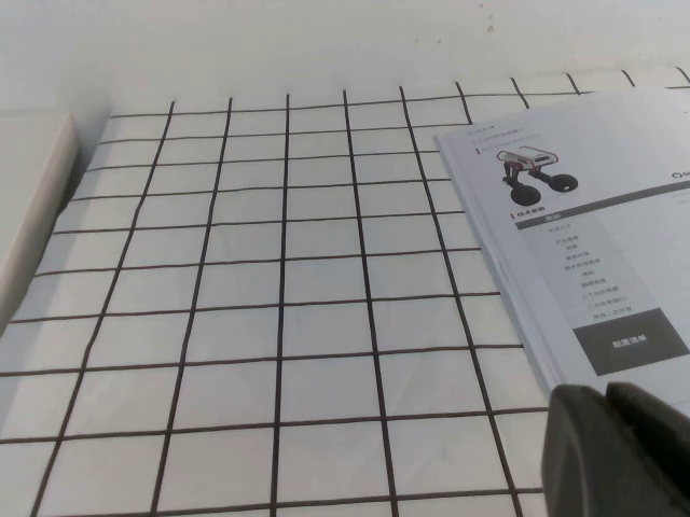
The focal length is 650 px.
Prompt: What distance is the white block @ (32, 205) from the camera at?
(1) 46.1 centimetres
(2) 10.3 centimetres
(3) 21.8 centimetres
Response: (1) 46.1 centimetres

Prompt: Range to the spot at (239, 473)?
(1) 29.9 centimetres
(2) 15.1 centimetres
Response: (1) 29.9 centimetres

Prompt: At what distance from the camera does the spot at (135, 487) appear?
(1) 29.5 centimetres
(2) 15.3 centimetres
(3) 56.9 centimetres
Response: (1) 29.5 centimetres

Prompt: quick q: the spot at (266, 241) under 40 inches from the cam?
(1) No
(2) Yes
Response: (2) Yes

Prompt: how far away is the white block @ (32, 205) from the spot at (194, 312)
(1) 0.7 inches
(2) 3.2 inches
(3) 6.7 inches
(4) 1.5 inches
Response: (3) 6.7 inches

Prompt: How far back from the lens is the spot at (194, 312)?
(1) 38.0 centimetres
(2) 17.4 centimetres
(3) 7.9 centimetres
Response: (1) 38.0 centimetres

